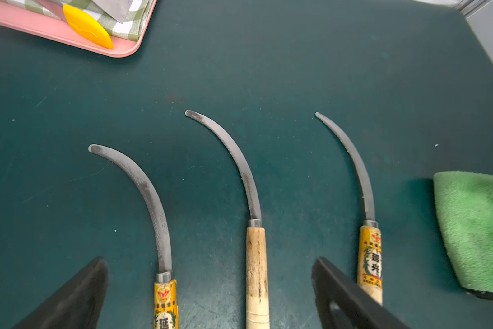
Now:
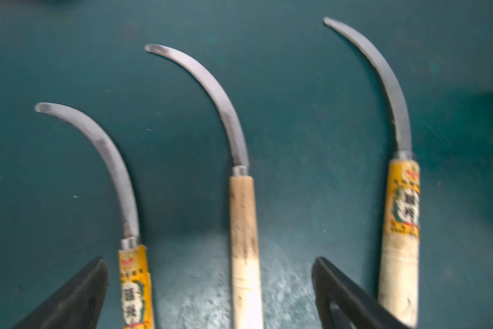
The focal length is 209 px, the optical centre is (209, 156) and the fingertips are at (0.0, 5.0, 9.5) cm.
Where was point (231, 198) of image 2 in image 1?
[249, 244]
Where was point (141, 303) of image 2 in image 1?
out of view
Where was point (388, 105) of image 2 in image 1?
[358, 183]
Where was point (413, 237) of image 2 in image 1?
[378, 288]
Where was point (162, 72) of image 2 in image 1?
[196, 133]
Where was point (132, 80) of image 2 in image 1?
[172, 137]
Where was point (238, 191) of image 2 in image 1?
[255, 240]
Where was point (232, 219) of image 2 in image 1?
[248, 262]
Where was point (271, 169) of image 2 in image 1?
[277, 223]
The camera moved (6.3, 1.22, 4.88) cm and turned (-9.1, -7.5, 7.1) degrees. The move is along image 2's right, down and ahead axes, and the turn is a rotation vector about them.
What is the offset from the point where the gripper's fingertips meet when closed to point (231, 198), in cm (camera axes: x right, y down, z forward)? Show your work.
Same point in image 1: (249, 244)
Lens distortion: small
Without the rotation = (249, 244) rotated by (9.1, 7.5, -7.1) degrees = (284, 202)
Parallax in x = 284 - 231 = 53 px
Pixels from centre = 284 - 209 = 75 px
Depth = (focal length × move right - pixels from centre × move ahead) / parallax = (209 × 6.3 - 75 × 4.88) / 53 = (1316.7 - 366) / 53 = 950.7 / 53 = 17.9 cm
Right of the camera ≈ 1.9 cm
Down from the camera ≈ 3.4 cm
Offset = (right, down, depth) - fingertips = (1.9, 3.4, 17.9) - (0.0, 5.0, 9.5) = (1.9, -1.6, 8.4) cm
Between the fingers? no
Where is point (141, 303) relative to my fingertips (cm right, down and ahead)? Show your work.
Same point in image 1: out of view, so can't triangulate
Depth by eye ≈ 16.3 cm
Right of the camera ≈ -5.3 cm
Down from the camera ≈ 10.7 cm
Offset = (right, down, depth) - fingertips = (-5.3, 10.7, 16.3) - (0.0, 5.0, 9.5) = (-5.3, 5.7, 6.8) cm
Between the fingers? no
